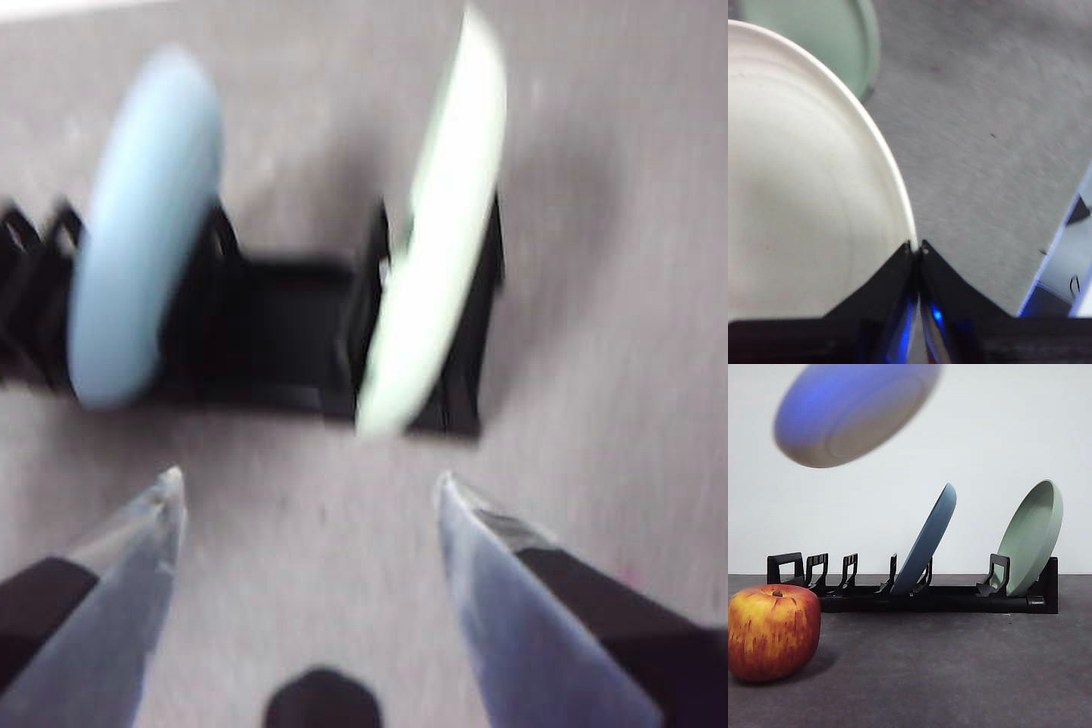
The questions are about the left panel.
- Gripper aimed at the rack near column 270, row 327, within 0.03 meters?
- No.
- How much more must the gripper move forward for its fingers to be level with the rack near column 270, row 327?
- 0.329 meters.
